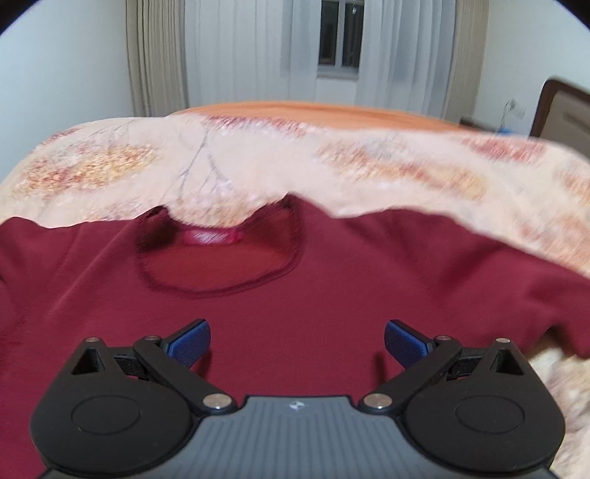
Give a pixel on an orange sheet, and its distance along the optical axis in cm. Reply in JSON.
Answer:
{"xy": [295, 109], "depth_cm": 101.9}

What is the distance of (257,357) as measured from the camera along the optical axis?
159 mm

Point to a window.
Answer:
(339,33)

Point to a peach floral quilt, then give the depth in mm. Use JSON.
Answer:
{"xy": [257, 162], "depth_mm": 340}

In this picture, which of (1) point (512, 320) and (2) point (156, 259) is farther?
(2) point (156, 259)

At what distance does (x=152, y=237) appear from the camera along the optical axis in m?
0.233

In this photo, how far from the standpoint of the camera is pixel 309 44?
174.1 centimetres

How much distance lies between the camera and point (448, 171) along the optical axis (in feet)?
1.266

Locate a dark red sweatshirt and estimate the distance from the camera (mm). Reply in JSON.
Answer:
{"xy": [295, 301], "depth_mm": 192}

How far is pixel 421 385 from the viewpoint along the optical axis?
6.5 centimetres

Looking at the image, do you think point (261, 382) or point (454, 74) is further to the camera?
point (454, 74)

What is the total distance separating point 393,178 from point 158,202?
0.291m

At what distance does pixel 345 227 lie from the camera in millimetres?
247

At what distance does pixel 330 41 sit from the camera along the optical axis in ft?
7.494

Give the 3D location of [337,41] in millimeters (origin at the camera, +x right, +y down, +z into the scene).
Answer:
(436, -2335, 2276)

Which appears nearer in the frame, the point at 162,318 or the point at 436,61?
the point at 162,318

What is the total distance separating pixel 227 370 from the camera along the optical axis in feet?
0.494

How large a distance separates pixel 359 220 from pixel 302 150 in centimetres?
17.1

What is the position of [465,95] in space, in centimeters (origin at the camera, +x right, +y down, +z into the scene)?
(158.8, -152.0, 189.6)

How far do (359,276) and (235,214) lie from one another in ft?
0.472

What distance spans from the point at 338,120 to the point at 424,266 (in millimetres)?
865
